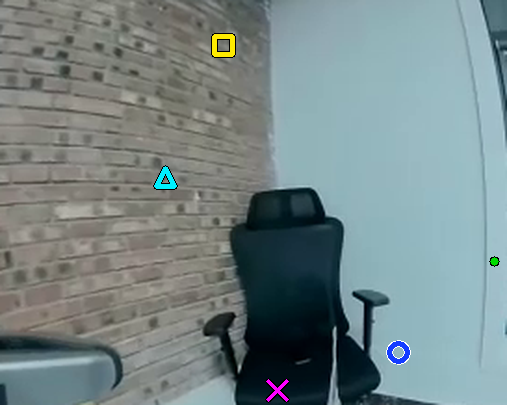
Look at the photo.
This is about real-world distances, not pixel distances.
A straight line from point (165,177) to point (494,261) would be 1347 mm long.
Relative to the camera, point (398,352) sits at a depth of 1052 mm.
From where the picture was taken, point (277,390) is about 776 mm away.
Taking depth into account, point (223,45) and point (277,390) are 1584 mm apart.
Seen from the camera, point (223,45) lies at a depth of 1478 mm.
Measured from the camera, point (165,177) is 1164 mm away.
